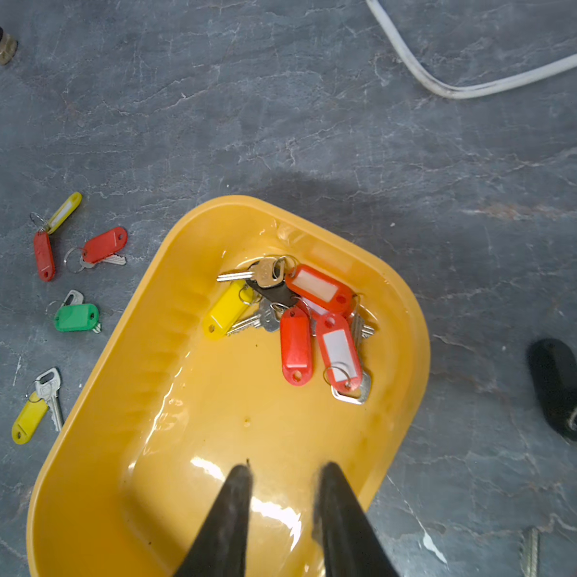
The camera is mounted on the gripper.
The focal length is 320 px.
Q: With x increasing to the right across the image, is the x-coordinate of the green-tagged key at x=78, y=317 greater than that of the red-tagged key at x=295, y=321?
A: no
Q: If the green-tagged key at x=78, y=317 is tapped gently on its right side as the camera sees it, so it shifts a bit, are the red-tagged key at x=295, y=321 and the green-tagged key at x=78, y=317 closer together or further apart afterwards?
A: further apart
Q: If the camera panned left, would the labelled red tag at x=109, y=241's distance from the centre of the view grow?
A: no
